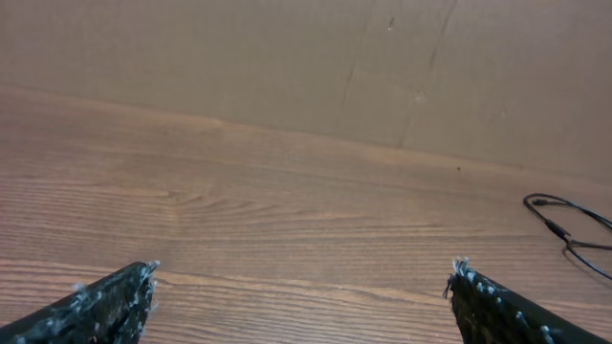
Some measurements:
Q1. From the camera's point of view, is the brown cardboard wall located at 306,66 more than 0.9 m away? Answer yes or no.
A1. no

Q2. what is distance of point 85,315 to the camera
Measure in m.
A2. Around 0.068 m.

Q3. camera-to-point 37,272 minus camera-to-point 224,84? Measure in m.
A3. -0.317 m.

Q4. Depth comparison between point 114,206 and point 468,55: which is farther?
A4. It's point 468,55.

